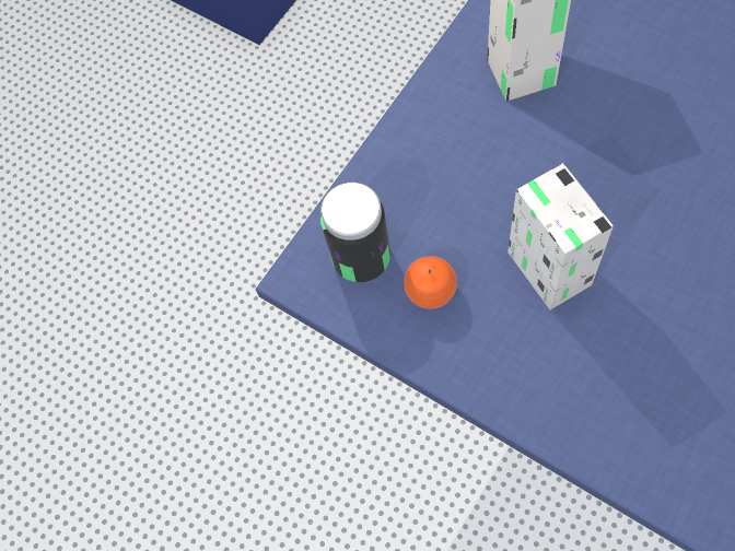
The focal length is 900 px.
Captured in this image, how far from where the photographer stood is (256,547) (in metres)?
1.647

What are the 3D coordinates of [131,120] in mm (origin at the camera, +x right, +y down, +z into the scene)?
(-530, -349, 2046)

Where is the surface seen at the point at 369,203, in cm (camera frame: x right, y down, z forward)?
(0.2, -8.0, 101.0)

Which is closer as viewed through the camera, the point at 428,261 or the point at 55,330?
the point at 428,261

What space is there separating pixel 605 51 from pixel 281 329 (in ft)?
2.874

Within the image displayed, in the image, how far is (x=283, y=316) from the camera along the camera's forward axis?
182.4 centimetres

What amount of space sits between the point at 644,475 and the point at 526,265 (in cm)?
27.4

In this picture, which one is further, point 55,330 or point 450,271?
point 55,330

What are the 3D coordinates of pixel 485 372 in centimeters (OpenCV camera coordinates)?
(13.8, 11.4, 105.7)

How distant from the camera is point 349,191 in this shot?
101.8 centimetres

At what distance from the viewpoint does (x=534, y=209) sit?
3.135 feet

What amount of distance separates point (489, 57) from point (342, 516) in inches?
34.81

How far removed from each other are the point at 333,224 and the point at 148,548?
0.937 m

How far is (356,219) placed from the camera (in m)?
1.004

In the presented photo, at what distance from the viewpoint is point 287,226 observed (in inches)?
74.98

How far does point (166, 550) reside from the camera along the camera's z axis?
165.9cm

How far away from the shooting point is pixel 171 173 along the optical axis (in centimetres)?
198.2

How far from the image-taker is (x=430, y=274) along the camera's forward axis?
41.31 inches

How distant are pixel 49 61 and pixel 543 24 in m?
1.437

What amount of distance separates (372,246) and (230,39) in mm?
1242
